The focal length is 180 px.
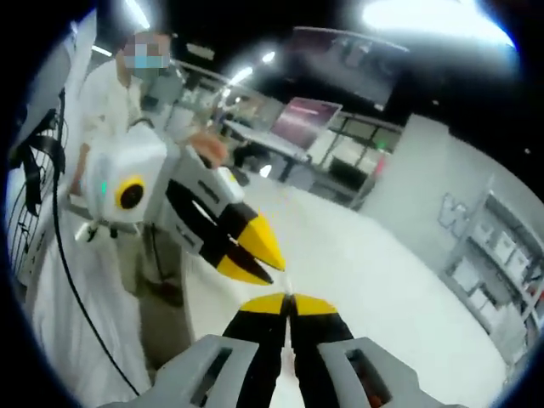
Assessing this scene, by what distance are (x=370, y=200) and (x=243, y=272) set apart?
2.902 m

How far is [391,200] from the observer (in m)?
2.454

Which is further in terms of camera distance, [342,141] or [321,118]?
[342,141]

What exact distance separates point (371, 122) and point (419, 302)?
4.185 metres

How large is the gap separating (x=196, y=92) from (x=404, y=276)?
4925mm

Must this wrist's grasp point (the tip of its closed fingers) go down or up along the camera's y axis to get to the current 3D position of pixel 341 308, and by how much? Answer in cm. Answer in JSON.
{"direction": "down", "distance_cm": 7.9}

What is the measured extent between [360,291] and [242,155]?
2.985 meters

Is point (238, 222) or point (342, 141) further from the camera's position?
point (342, 141)

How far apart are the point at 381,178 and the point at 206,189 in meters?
2.959

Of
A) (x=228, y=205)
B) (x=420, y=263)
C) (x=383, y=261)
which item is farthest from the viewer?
(x=420, y=263)

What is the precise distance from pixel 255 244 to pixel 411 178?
294.8cm

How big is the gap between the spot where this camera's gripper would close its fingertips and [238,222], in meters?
0.066

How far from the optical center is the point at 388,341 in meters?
0.178

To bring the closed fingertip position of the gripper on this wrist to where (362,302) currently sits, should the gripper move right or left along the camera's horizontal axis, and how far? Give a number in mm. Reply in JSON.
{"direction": "right", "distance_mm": 116}

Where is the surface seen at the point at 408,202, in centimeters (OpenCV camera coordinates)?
(188.9, -12.7, 228.0)

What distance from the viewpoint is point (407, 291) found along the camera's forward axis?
0.363m

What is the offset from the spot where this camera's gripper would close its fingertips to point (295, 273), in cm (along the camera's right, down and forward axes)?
(0.4, 3.2, 11.5)

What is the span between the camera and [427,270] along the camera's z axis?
0.743 metres

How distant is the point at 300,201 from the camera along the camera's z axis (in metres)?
0.603

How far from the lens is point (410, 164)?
7.413 feet

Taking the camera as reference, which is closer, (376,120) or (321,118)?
(321,118)

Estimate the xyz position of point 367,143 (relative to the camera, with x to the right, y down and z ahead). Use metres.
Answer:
(1.861, -1.516, 3.526)

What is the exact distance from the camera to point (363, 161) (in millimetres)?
3574

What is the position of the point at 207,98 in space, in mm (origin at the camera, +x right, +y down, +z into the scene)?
(-1897, -2808, 3552)

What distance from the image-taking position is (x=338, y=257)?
35.7 cm

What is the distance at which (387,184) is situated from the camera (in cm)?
249.7

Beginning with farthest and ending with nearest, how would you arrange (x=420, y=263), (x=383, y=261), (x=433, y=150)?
1. (x=433, y=150)
2. (x=420, y=263)
3. (x=383, y=261)
